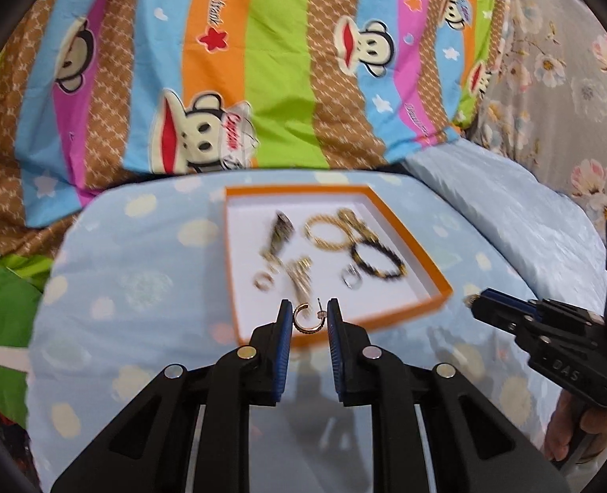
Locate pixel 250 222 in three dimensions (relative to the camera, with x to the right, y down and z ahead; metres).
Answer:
(-0.064, -0.028, 0.289)

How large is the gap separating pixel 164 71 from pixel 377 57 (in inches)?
20.66

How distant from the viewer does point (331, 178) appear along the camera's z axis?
41.1 centimetres

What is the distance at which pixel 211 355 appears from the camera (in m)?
0.17

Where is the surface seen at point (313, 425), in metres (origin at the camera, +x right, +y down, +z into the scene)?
(0.006, 0.127, 0.139)

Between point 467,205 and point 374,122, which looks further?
point 374,122

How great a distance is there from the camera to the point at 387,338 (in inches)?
7.82

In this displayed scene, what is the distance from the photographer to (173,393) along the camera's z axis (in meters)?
0.05

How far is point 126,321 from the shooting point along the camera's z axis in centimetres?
16.8

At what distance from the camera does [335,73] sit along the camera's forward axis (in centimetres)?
47.2

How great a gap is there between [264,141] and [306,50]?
24.7 centimetres

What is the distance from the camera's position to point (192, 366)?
157 mm

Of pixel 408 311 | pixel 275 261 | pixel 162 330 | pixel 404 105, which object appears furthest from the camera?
pixel 404 105

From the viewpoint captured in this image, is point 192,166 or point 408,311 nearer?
point 408,311

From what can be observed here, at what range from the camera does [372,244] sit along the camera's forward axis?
0.29 meters

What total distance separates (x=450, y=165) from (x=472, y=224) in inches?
8.00

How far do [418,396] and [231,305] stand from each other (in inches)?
6.87

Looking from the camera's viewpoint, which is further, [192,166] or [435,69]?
[435,69]

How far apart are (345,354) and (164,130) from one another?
0.46 metres

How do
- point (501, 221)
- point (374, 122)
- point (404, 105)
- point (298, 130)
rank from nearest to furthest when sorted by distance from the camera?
point (501, 221) < point (298, 130) < point (374, 122) < point (404, 105)

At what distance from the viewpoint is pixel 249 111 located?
0.42 meters

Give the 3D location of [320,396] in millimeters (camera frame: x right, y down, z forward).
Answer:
(12, 112, 157)

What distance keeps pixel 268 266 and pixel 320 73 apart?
0.47 meters
